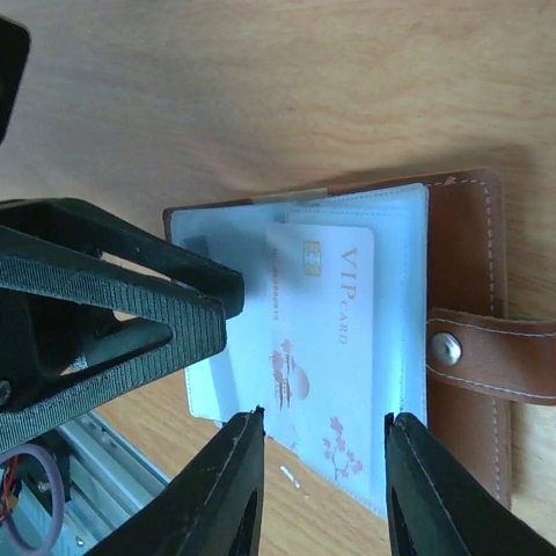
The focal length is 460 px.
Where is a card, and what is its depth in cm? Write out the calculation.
Pixel: (320, 280)
Edge pixels: (319, 226), (319, 472)
Apparent span = 472 - 226 = 246 px
Actual span ≈ 8.4 cm
Distance from the camera = focal length × actual span / apparent span = 460 × 8.4 / 246 = 15.7 cm
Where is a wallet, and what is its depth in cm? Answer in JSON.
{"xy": [490, 359], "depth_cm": 11.8}
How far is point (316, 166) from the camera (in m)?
0.165
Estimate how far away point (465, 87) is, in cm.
13.0
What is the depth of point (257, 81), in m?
0.176
